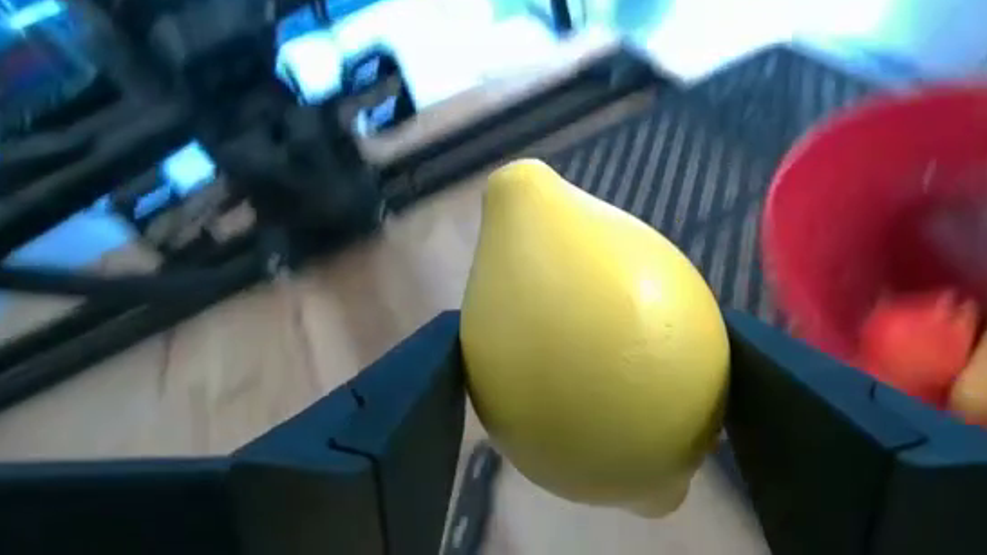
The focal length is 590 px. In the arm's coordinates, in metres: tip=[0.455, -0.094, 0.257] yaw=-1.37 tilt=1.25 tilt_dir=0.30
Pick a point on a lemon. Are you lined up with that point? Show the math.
Lemon: at (590, 355)
Where the gripper would land if lowered vertically: (600, 330)
Gap right in the image ≈ 0.001 m
Gap up in the image ≈ -0.020 m
Image right, in the arm's axes = (cos(yaw), sin(yaw)) = (cos(-1.37), sin(-1.37)) = (0.199, -0.980)
Image up, in the arm's axes = (-sin(yaw), cos(yaw)) = (0.980, 0.199)
Move = gap right * image right + gap up * image up = 0.001 * (0.199, -0.980) + (-0.020) * (0.980, 0.199) = (-0.019, -0.005) m
Target = tip + move = (0.455, -0.094) + (-0.019, -0.005) = (0.436, -0.099) m
Distance to move = sqrt((-0.019)^2 + (-0.005)^2) = 0.01965 m
Lined up (within 0.02 m)? 0.01965 < 0.02, so yes
